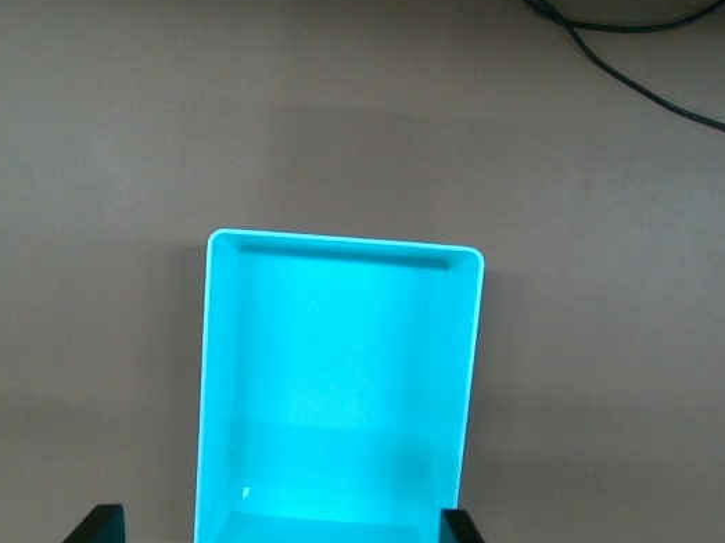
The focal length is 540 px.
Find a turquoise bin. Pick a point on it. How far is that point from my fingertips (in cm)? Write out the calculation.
Where the fingertips would meet: at (286, 520), depth ≈ 16.4 cm
Turquoise bin: at (336, 407), depth ≈ 58.7 cm
Ahead = object depth − fingertip depth = 58.7 − 16.4 = 42.3 cm
Right of the fingertips ≈ 2.6 cm
Down from the fingertips ≈ 3.1 cm
Distance = √(ahead² + right² + down²) = √(42.3² + 2.6² + 3.1²) = 42.5 cm
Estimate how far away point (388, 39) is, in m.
0.543
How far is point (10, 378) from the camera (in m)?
0.594
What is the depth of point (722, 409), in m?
0.578
